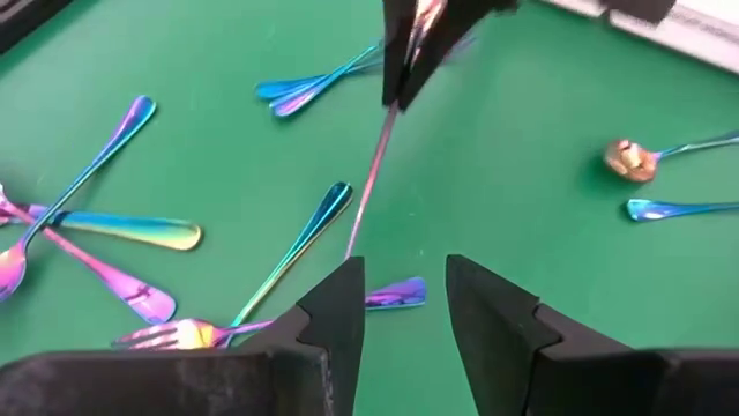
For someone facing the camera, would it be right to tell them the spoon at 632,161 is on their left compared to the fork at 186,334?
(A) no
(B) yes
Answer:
B
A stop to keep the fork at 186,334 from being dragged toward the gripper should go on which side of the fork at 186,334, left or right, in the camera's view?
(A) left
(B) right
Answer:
B
